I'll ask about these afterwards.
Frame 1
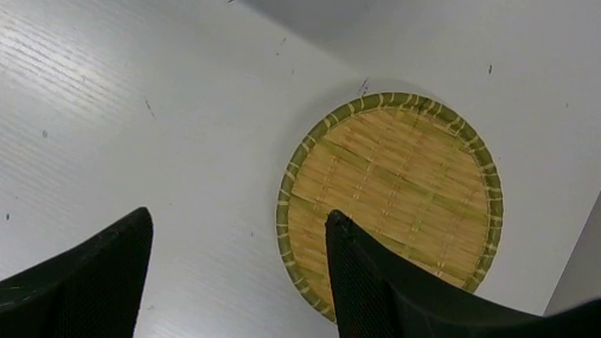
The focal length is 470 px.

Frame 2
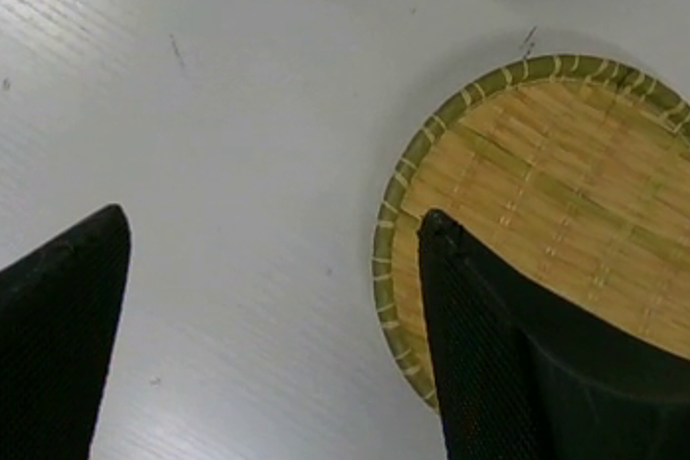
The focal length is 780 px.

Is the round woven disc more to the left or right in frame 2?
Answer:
right
